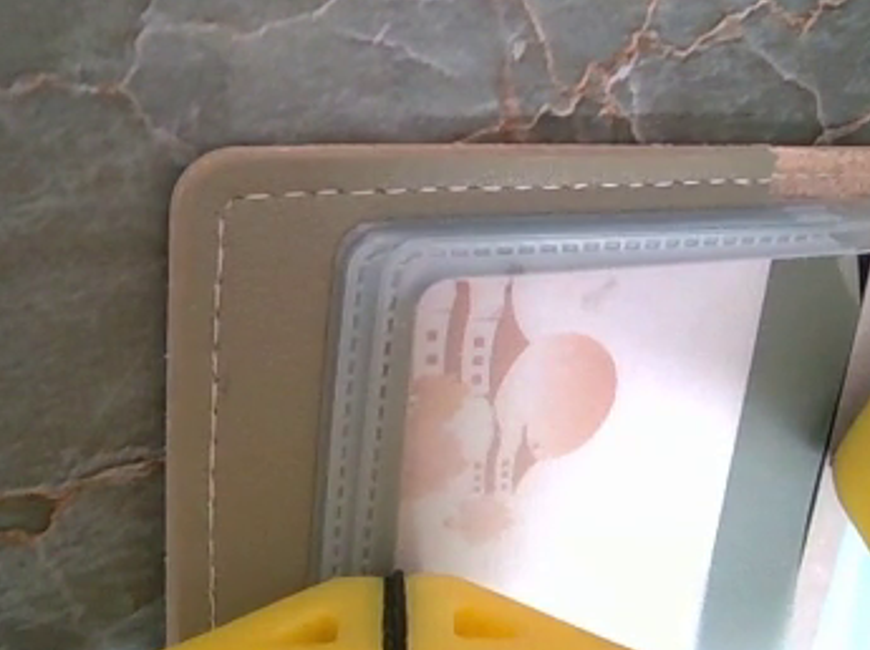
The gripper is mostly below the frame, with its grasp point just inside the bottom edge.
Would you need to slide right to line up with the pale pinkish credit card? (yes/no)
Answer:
yes
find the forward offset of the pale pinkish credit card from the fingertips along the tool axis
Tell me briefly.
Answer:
About 0.9 cm, forward only.
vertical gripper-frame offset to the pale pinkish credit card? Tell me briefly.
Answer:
That's 1.9 cm up, gripper frame.
